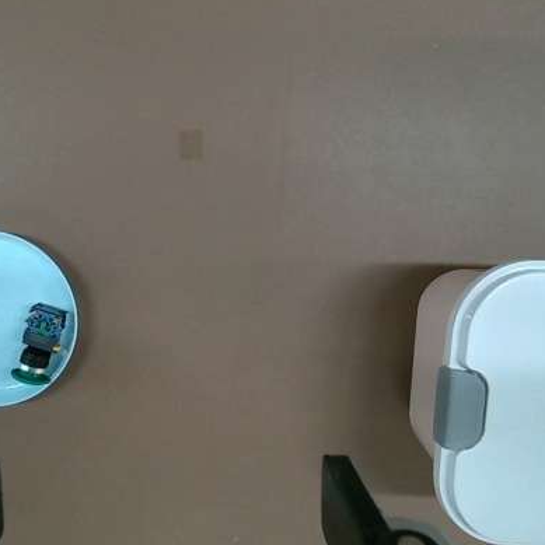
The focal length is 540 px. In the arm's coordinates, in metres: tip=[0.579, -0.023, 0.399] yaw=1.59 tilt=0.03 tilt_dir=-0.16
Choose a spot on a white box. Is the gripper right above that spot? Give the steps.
White box: pixel (538, 402)
Spot straight below the gripper: (192, 272)
Offset right in the image ≈ 0.277 m
Offset up in the image ≈ -0.087 m
Image right, in the arm's axes = (cos(yaw), sin(yaw)) = (cos(1.59), sin(1.59)) = (-0.019, 1.000)
Image up, in the arm's axes = (-sin(yaw), cos(yaw)) = (-1.000, -0.019)
Move = offset right · image right + offset up · image up = 0.277 · (-0.019, 1.000) + (-0.087) · (-1.000, -0.019) = (0.082, 0.279) m
Target = tip + move = (0.579, -0.023) + (0.082, 0.279) = (0.661, 0.256) m
Distance to move = √(0.082² + 0.279²) = 0.291 m
Lined up (within 0.02 m)? 0.291 ≥ 0.02, so no
